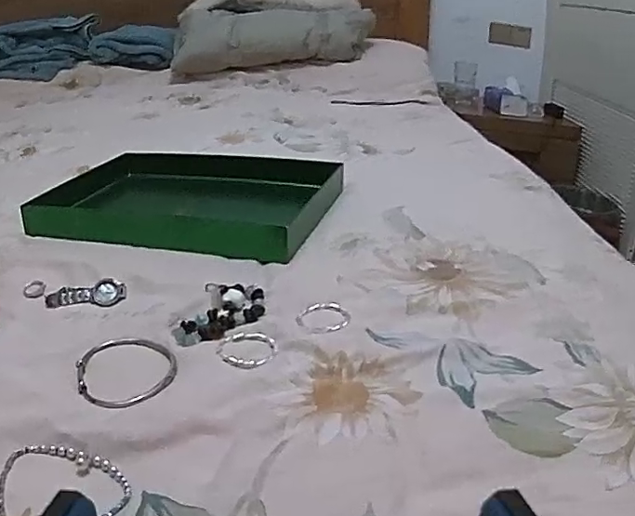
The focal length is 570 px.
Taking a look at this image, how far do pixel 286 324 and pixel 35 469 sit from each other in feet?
0.657

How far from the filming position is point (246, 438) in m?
0.298

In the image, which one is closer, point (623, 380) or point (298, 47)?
point (623, 380)

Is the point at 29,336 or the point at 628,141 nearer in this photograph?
the point at 29,336

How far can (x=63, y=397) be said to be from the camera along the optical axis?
323mm

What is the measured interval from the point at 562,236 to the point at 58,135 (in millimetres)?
888

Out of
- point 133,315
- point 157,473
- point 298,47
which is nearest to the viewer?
point 157,473

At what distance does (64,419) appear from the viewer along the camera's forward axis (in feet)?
0.996

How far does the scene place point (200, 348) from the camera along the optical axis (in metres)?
0.378

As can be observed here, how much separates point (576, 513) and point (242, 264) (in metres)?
0.336

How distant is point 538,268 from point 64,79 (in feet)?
4.971

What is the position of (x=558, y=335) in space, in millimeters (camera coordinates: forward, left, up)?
(388, -176, -52)

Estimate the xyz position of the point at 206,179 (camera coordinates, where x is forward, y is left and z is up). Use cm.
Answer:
(71.0, 13.8, 10.0)

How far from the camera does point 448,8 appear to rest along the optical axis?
6.212ft

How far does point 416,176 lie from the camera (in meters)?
0.729

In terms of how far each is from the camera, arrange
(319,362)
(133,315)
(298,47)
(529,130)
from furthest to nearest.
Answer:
(529,130)
(298,47)
(133,315)
(319,362)

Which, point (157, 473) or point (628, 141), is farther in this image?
point (628, 141)

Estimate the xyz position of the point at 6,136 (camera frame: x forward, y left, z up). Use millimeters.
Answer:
(1017, 617, 265)

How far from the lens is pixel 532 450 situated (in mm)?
285

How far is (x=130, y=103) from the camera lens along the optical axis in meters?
1.258

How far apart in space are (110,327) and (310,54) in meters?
1.240

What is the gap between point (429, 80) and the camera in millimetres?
1480

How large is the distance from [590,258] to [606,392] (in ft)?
0.784
